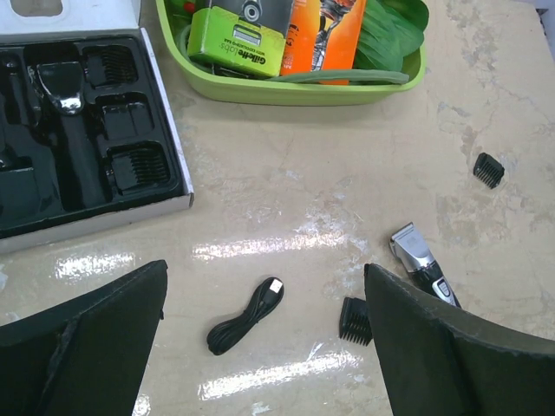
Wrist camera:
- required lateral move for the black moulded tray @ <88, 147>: left
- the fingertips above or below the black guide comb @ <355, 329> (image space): above
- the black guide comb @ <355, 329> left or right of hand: right
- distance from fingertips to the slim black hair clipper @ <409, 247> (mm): 352
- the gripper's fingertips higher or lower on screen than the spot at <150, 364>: higher
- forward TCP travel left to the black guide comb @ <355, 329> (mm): 91
